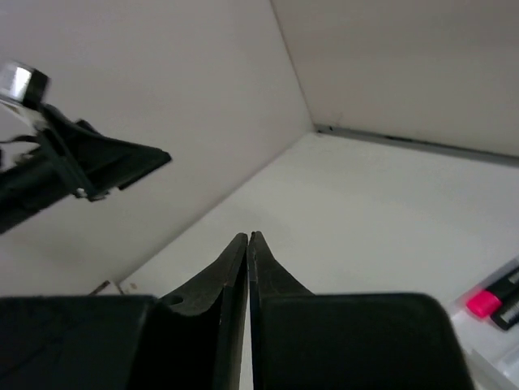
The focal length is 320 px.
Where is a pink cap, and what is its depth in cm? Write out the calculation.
Position in the image: (483, 304)
Endpoints: (473, 313), (492, 294)
Apparent size = √((492 − 473)² + (313 − 294)²) = 27 px
Actual size ≈ 3.6 cm
Distance from the camera = focal length × actual size / apparent size = 320 × 3.6 / 27 = 42.7 cm
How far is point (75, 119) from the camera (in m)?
0.644
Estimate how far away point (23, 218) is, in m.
0.351
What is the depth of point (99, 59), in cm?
64.1
